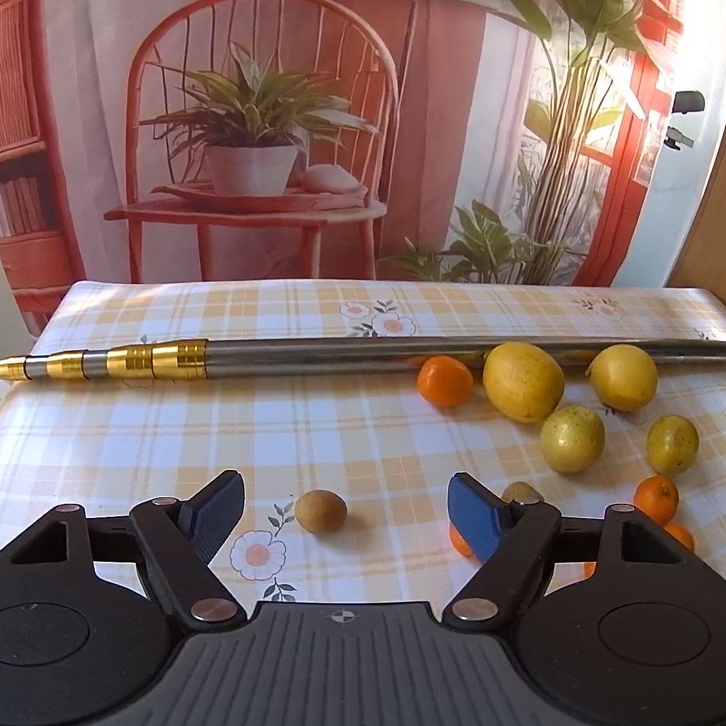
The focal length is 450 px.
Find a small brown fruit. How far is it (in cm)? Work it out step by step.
Location: (320, 509)
Edge pixels: (294, 512), (346, 512)
Size in the image = 346 - 294 = 52 px
True size ≈ 2.8 cm
Distance from the camera = focal length · true size / size in the image = 450 · 2.8 / 52 = 24.2 cm
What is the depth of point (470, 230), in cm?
71.2
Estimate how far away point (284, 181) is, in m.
0.633
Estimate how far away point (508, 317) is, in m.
0.414
